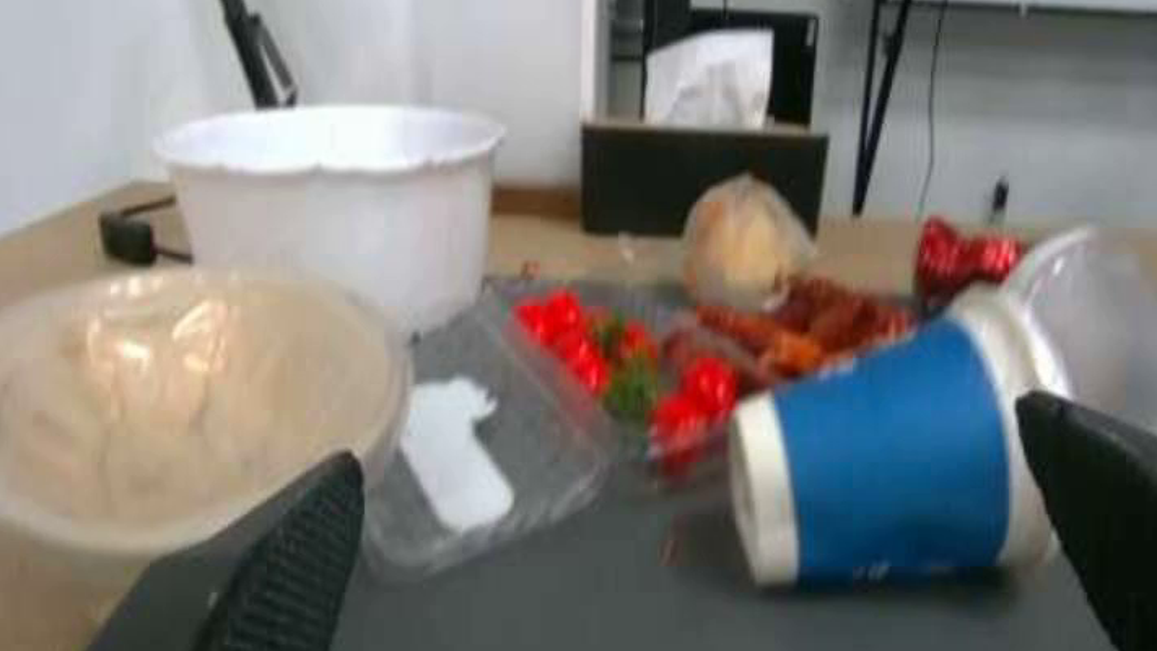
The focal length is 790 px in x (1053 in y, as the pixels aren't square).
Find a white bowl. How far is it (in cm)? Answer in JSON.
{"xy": [366, 197], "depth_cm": 44.5}
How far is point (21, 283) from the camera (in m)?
0.564
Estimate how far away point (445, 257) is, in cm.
49.6
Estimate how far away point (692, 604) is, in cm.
29.8
